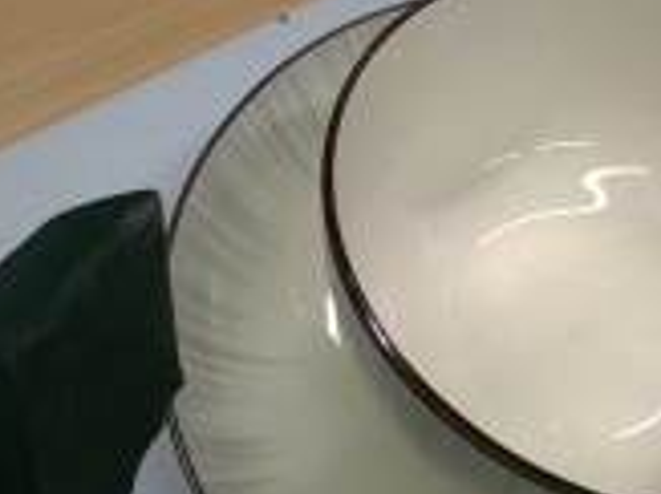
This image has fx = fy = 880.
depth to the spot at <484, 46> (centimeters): 17.8
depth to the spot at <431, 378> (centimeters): 20.1
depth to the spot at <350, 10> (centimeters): 26.9
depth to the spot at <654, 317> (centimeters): 20.8
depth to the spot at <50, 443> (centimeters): 7.9
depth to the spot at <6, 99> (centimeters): 27.1
